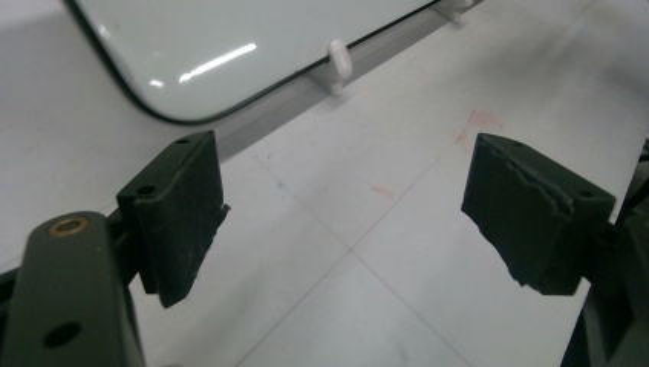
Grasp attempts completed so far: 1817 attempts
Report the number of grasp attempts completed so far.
1817 attempts

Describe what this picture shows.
Two dark gripper pads reach over a white surface with thin lines and faint reddish marks, near a glossy panel with a rounded corner and small white clip-like pieces along its edge.

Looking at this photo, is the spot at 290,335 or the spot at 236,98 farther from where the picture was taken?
the spot at 236,98

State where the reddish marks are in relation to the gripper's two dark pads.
The reddish marks are on the white surface, seen between the two pads.

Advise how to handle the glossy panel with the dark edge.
Gently, avoiding knocks to its edge.

